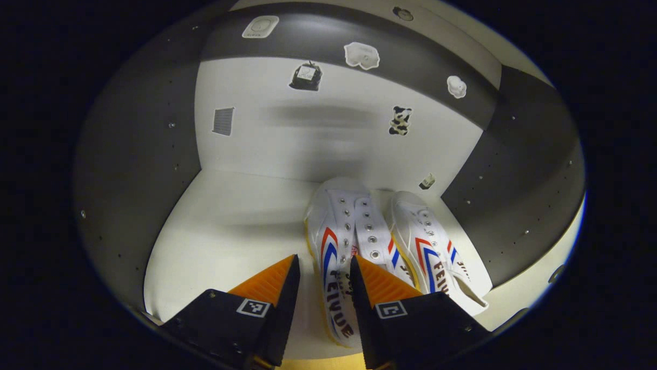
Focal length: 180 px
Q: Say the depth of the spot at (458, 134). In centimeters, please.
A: 23.0 centimeters
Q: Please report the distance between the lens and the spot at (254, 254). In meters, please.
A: 0.153 meters
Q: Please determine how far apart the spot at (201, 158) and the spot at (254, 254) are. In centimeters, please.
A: 18.8 centimeters
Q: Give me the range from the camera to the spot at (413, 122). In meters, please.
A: 0.217 meters
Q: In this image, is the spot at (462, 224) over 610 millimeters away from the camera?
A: no
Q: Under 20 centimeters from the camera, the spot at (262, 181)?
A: no
